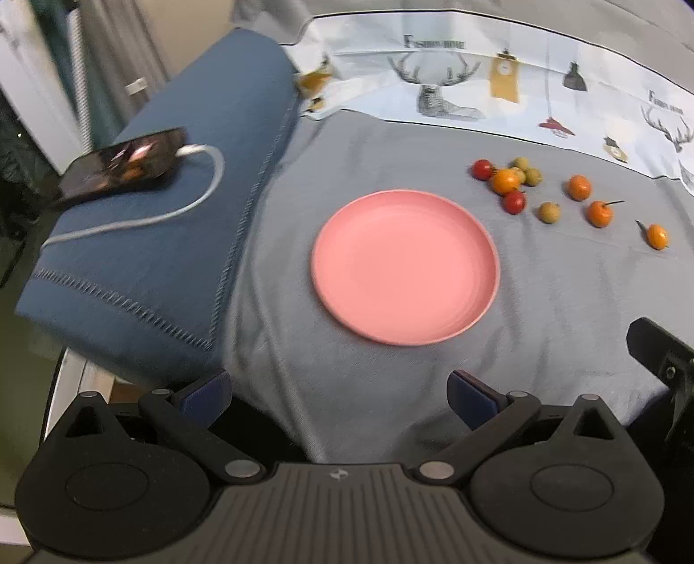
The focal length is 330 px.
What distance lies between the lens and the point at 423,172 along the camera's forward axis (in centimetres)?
44.3

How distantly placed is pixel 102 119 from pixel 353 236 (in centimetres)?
70.4

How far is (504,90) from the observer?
0.526m

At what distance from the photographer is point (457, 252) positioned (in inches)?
14.14

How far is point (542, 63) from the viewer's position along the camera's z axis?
47.8 centimetres

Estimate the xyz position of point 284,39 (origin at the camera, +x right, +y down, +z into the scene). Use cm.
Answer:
(-11.3, -44.9, 48.3)

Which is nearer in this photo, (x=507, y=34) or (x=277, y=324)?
(x=277, y=324)

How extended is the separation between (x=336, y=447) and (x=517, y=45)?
734mm

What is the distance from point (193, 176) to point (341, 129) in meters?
0.291

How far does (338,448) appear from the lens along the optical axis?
270mm

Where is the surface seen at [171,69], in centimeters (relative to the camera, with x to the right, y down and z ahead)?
(-54.1, -66.9, 76.5)

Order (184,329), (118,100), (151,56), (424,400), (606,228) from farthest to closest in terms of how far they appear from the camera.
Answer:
(151,56) > (118,100) > (606,228) > (424,400) > (184,329)

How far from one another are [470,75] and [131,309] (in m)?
0.673

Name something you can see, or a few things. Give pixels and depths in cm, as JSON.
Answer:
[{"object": "phone", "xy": [123, 166], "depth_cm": 24.7}, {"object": "empty pink plate", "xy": [406, 266], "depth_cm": 35.6}, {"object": "blue cushion", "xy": [172, 217], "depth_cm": 25.3}]

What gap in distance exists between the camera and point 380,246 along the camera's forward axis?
37.2 cm

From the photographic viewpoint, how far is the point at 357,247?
0.370m

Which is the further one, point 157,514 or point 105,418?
point 105,418

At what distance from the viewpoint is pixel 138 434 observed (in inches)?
3.07
